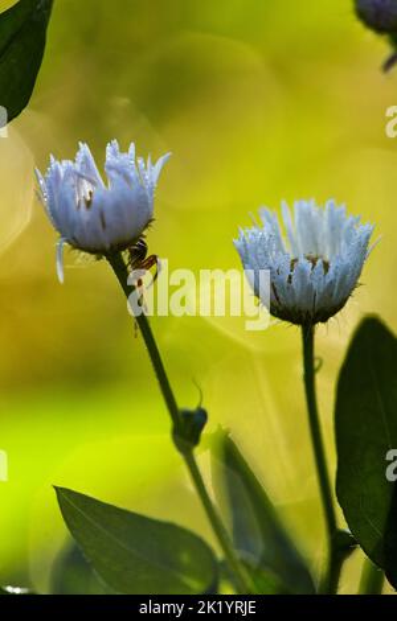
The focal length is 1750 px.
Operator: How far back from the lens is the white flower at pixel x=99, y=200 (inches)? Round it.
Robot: Approximately 9 inches
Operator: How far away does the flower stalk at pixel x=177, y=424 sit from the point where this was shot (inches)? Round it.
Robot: Approximately 9 inches
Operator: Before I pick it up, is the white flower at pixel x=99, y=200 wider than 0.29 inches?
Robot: Yes
